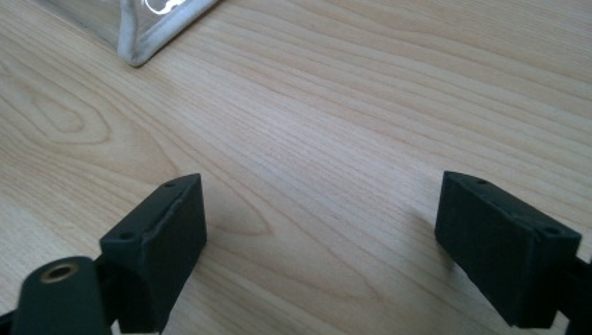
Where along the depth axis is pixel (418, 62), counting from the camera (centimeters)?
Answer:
14.4 cm
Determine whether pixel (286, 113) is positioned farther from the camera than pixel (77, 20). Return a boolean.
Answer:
false
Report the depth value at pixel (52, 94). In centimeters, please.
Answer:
13.4 cm
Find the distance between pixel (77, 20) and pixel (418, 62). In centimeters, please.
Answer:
17.7 cm
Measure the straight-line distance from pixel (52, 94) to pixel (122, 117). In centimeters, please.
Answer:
3.8 cm
